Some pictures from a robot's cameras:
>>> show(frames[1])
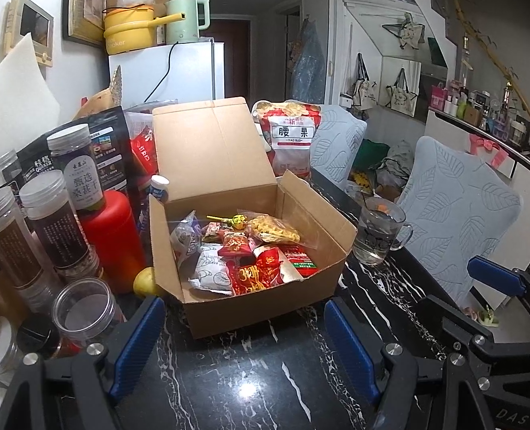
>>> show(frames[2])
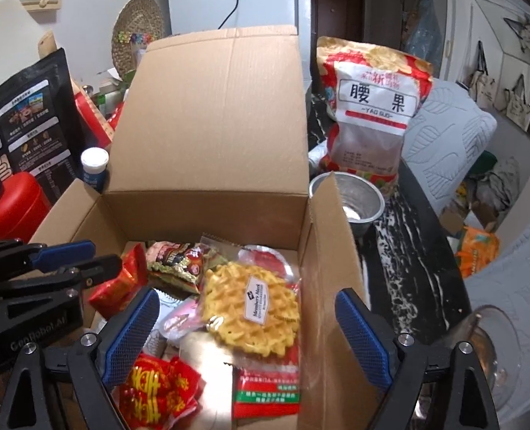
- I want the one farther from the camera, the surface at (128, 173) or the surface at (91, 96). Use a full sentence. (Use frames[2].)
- Of the surface at (128, 173) and the surface at (91, 96), the more distant from the viewpoint is the surface at (91, 96).
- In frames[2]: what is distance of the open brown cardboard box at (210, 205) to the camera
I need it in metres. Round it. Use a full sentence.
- The open brown cardboard box at (210, 205) lies at roughly 0.24 meters from the camera.
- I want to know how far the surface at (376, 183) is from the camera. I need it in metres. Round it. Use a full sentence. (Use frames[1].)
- The range from the camera to the surface at (376, 183) is 2.06 meters.
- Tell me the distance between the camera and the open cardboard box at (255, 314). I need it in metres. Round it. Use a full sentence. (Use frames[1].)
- The z-distance from the camera to the open cardboard box at (255, 314) is 0.31 meters.
